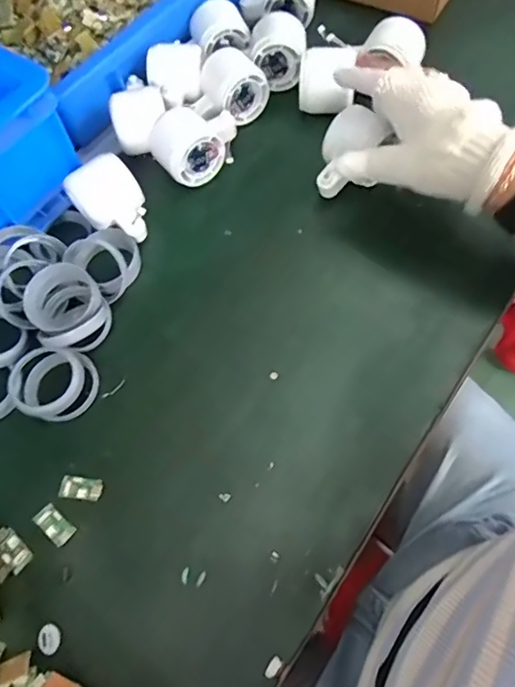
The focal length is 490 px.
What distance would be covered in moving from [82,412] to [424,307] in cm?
30.0

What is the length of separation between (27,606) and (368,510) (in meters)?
0.25

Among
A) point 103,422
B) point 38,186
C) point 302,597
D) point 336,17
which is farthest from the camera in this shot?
point 336,17

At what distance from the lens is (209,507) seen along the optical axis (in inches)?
14.28

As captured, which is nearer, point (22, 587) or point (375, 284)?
point (22, 587)

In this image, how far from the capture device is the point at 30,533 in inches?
14.16

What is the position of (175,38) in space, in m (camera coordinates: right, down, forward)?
(-0.090, -0.334, 0.538)

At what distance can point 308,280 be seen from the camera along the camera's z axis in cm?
43.4

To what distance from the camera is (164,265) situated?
466mm

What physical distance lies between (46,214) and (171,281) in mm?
146

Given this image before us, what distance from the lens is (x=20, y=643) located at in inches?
13.12

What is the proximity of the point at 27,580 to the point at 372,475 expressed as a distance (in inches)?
10.09

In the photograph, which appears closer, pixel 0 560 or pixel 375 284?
pixel 0 560

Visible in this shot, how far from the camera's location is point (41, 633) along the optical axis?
1.100ft

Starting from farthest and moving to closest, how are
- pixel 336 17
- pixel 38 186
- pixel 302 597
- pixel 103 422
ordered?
pixel 336 17, pixel 38 186, pixel 103 422, pixel 302 597

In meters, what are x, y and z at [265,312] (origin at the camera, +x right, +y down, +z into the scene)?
(0.007, -0.027, 0.432)

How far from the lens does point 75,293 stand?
1.465 ft

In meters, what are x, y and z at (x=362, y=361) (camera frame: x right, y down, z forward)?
(0.084, 0.014, 0.397)

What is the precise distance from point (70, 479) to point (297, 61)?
46.3 centimetres

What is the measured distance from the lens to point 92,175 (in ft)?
1.47

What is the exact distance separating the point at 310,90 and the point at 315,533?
1.388 ft

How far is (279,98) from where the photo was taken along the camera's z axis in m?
0.54

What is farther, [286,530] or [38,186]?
[38,186]
